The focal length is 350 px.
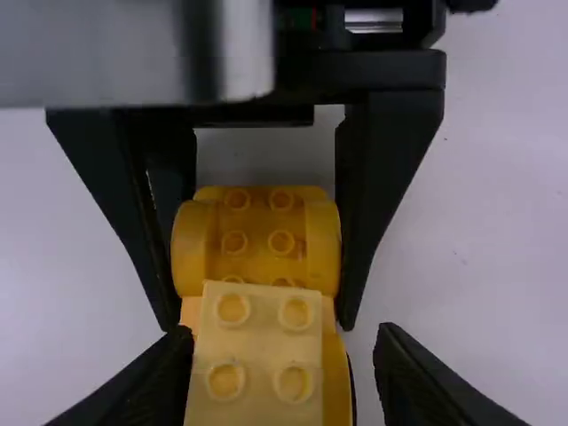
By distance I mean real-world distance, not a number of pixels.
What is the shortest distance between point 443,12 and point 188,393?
0.358ft

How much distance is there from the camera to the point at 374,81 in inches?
3.22

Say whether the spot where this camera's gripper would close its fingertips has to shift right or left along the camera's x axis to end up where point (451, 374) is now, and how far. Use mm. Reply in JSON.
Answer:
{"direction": "right", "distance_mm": 30}

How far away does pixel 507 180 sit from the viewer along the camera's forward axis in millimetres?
155

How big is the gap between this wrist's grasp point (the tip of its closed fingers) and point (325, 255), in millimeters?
29

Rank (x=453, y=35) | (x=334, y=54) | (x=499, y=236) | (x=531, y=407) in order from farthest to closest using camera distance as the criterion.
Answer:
(x=453, y=35) > (x=499, y=236) > (x=531, y=407) > (x=334, y=54)

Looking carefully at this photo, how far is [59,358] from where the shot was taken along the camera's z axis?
0.129 metres

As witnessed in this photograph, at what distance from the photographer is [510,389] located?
0.123 m

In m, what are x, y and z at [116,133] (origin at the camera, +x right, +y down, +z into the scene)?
(-0.042, -0.021, 0.087)

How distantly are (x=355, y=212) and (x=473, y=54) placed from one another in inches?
5.75

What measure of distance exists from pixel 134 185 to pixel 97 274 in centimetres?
6.7

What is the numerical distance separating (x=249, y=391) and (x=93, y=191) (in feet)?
0.218

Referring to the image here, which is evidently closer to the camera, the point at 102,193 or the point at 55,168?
the point at 102,193

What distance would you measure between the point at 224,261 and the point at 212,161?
0.208 feet

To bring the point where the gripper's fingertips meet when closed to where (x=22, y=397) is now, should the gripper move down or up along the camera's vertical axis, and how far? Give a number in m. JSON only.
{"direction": "down", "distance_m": 0.030}

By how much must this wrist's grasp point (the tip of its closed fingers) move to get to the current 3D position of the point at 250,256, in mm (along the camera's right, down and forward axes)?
(-12, -22, 19)

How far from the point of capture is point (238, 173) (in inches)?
6.22

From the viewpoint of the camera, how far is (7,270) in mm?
142

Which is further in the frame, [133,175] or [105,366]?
[105,366]

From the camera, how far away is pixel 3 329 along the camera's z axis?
133 mm

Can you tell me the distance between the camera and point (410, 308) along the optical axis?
0.441ft

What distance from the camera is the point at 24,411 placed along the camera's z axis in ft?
0.402

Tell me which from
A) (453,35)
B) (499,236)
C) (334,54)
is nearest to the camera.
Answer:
(334,54)

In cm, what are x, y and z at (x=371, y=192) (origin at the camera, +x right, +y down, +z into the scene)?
(2.3, -0.7, 9.4)

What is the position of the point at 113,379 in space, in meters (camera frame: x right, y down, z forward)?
(-0.032, 0.030, 0.064)

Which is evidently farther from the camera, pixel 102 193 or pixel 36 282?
pixel 36 282

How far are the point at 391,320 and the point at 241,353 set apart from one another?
0.071 meters
